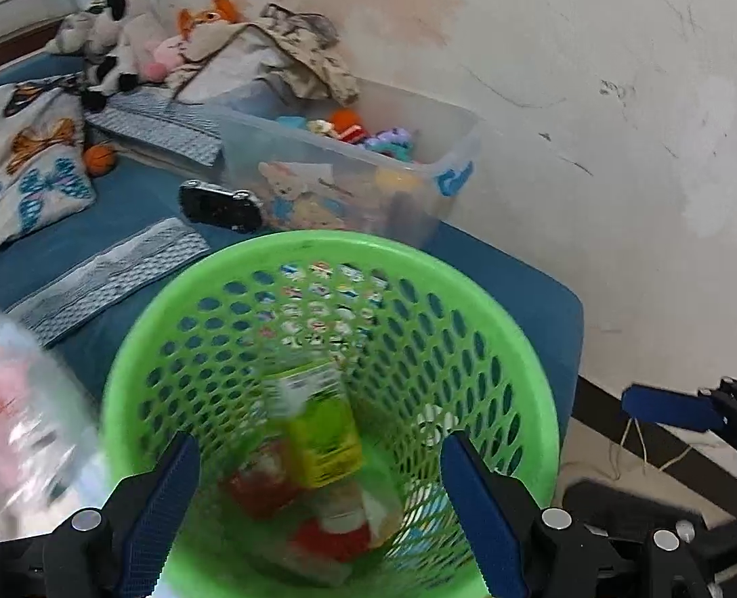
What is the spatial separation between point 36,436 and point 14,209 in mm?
873

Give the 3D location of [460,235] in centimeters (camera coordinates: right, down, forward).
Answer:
(19.5, -13.6, 86.3)

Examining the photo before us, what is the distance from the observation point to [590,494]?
0.388 feet

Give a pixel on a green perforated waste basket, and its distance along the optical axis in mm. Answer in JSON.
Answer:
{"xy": [490, 308], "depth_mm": 288}

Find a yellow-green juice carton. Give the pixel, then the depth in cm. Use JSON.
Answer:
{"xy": [318, 424], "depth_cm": 30.4}

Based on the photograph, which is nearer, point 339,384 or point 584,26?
point 339,384

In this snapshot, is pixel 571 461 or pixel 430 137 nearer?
pixel 430 137

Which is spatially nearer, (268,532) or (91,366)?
(268,532)

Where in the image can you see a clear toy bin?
(352, 168)

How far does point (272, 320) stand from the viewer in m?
0.337

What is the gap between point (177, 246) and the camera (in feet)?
2.351

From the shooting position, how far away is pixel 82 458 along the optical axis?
6.73 inches

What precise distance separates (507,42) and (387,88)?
10.41 inches

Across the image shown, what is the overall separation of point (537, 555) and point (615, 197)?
783 mm

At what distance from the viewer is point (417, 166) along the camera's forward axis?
0.538 m

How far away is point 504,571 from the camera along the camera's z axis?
70mm

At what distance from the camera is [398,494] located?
0.402 m

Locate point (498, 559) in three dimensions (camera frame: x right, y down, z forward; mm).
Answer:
(30, 54, 73)

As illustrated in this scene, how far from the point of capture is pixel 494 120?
28.23 inches

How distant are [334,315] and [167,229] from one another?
56.7 centimetres
